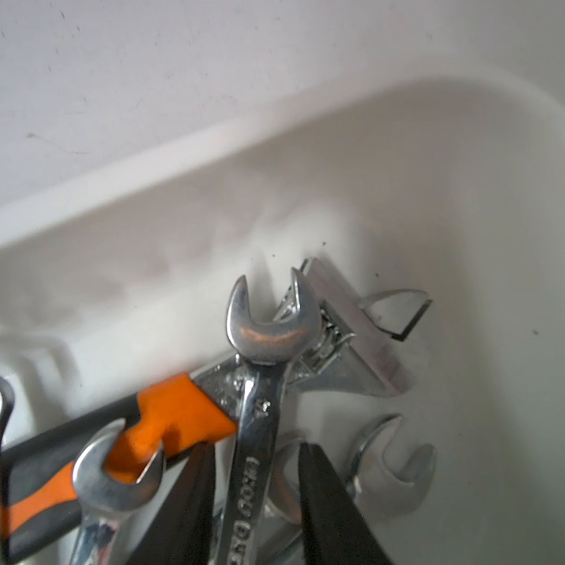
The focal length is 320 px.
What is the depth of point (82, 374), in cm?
10.3
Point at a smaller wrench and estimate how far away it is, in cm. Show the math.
Position in the image: (110, 499)
Endpoints: (72, 473), (130, 514)
Span in pixels = √((130 - 72)² + (514 - 473)²) = 71 px
Real span ≈ 1.9 cm
Distance = focal length × real span / span in pixels = 320 × 1.9 / 71 = 8.6 cm
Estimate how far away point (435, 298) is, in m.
0.131
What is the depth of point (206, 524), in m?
0.087
